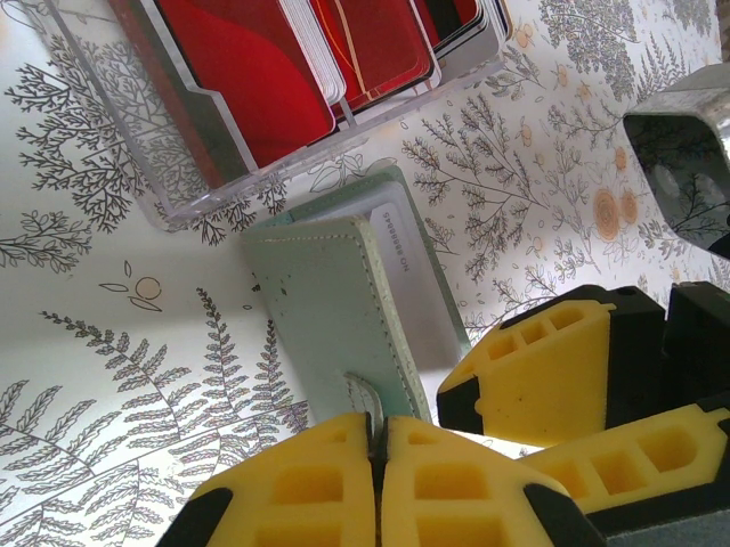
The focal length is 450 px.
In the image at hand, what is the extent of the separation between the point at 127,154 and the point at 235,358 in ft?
0.248

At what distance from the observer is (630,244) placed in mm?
352

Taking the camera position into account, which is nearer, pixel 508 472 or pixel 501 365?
pixel 508 472

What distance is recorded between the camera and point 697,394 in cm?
13.5

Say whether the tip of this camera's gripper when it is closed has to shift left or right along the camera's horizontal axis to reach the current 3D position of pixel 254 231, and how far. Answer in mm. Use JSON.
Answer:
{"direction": "left", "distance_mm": 39}

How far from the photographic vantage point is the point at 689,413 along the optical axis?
0.097m

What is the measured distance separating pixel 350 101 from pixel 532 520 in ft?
0.381

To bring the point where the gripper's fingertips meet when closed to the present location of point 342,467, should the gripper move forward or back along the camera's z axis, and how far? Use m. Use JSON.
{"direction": "back", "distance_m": 0.025}

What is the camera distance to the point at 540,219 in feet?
0.908

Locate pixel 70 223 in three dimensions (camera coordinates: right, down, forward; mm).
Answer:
(-88, -15, 130)

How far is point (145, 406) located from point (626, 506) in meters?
0.132

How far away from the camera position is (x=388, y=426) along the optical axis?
83 mm

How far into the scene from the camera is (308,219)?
0.172 m

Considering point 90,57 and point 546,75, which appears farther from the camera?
point 546,75

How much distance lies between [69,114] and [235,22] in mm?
61

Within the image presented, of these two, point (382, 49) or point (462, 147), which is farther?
point (462, 147)

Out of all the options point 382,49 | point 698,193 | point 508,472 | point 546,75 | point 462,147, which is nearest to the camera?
point 508,472

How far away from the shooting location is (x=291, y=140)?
0.121 metres

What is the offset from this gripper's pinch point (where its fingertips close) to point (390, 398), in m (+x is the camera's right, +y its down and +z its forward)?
(0.003, -0.005, 0.011)

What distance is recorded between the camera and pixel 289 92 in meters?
0.117

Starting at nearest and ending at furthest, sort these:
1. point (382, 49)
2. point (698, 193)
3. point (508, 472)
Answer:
point (508, 472) < point (698, 193) < point (382, 49)

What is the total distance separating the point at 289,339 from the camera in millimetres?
154

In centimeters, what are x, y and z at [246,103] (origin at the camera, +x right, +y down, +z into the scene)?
(-3.2, -4.5, 11.7)

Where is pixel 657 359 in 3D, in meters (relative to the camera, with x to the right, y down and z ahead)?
(0.094, 0.028, 0.143)

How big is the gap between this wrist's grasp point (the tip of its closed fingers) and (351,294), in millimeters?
31

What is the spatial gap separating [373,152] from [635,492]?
0.519ft

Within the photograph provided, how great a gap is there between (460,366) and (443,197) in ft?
0.324
